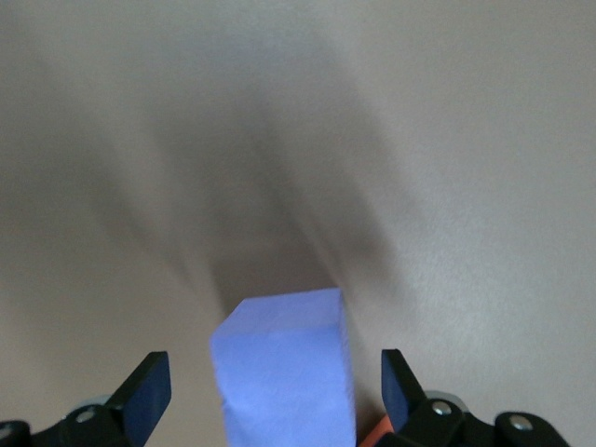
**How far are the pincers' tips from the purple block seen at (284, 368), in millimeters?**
11

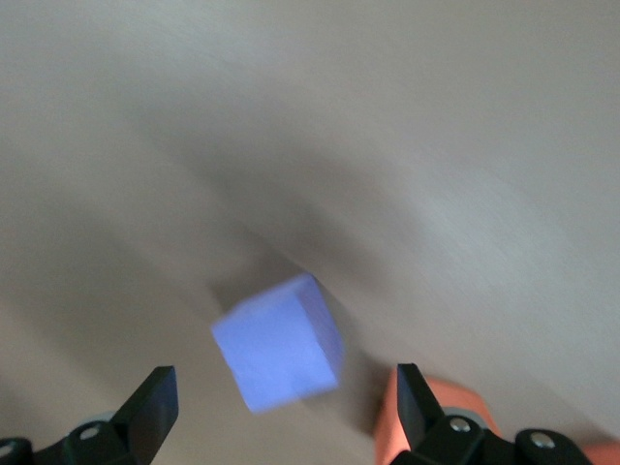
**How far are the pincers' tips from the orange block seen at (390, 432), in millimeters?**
112

